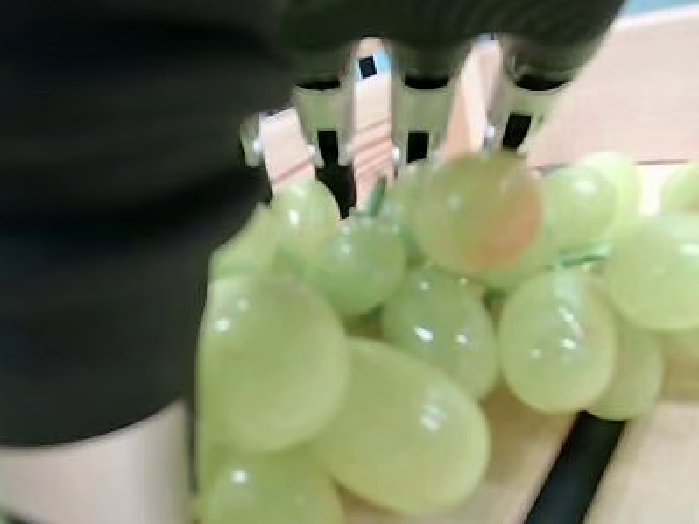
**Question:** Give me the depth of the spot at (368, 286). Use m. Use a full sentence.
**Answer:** The camera is separated from the spot at (368, 286) by 0.131 metres.

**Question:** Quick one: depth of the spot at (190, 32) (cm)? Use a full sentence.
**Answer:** The spot at (190, 32) is at a depth of 4.9 centimetres.

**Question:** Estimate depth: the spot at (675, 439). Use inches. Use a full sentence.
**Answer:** The distance between the lens and the spot at (675, 439) is 5.0 inches.

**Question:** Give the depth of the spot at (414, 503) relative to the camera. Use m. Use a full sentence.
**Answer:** From the viewpoint of this photo, the spot at (414, 503) is 0.105 metres away.

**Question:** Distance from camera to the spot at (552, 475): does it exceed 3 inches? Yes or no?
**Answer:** Yes

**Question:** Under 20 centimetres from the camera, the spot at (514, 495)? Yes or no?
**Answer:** Yes

